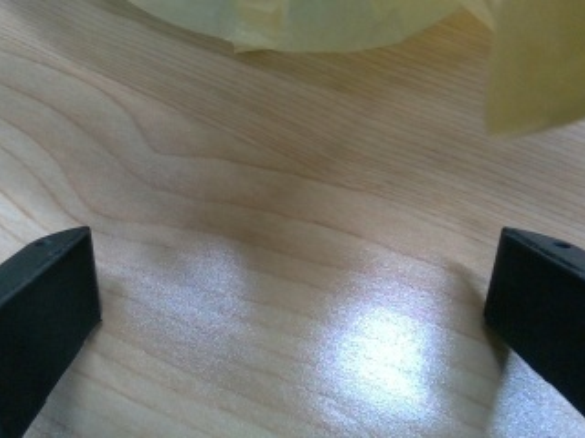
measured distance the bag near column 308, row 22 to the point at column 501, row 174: 8 cm
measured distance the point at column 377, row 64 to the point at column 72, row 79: 10 cm
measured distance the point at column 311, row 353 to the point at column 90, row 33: 13 cm
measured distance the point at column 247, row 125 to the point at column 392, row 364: 8 cm
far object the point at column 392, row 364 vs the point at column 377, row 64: the point at column 377, row 64
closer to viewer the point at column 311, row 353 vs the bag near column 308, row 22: the point at column 311, row 353
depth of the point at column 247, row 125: 12 cm
